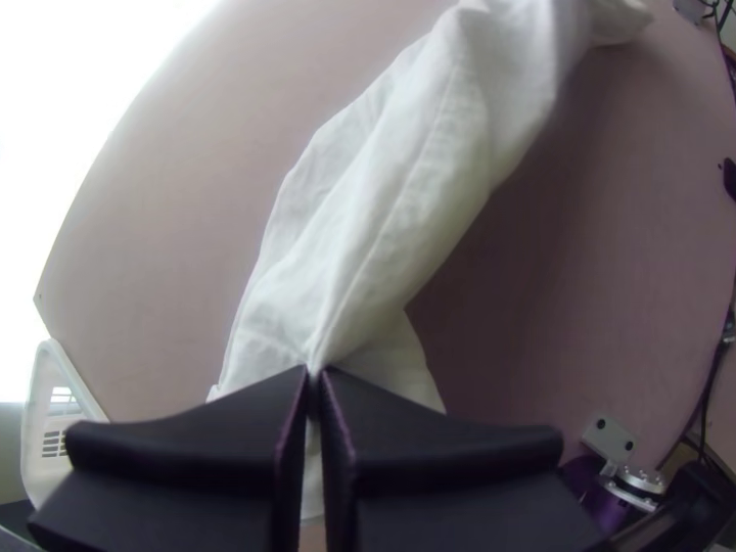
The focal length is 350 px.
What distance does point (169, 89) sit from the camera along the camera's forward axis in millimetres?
370

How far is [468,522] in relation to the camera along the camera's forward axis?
0.035 meters

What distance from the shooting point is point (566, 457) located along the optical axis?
0.210 metres

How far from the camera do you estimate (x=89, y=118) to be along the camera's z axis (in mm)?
425

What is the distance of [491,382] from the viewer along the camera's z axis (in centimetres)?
23.6

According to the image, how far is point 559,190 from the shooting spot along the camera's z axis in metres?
0.249

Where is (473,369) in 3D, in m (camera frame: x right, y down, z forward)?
(0.078, 0.066, 0.240)

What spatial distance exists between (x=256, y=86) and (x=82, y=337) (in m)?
0.372

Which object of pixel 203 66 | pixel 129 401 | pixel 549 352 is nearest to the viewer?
pixel 549 352

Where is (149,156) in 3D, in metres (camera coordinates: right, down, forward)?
(-0.259, -0.149, 0.351)

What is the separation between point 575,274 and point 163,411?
1.260 feet

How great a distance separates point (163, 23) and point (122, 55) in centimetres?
9.5

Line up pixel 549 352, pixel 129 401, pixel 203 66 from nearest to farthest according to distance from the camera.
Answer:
pixel 549 352 → pixel 129 401 → pixel 203 66

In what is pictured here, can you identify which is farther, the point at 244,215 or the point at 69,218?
the point at 69,218

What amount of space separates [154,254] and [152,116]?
0.671ft

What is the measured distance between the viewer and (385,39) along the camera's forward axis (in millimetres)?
310

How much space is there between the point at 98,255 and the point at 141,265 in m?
0.092

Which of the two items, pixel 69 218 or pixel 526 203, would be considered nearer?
pixel 526 203

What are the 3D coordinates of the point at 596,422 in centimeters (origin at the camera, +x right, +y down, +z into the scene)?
(17.9, 10.7, 21.0)

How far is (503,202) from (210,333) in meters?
0.271

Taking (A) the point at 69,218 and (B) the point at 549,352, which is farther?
(A) the point at 69,218

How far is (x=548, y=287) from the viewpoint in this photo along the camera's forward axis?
0.785 ft

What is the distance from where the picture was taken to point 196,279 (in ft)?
0.992
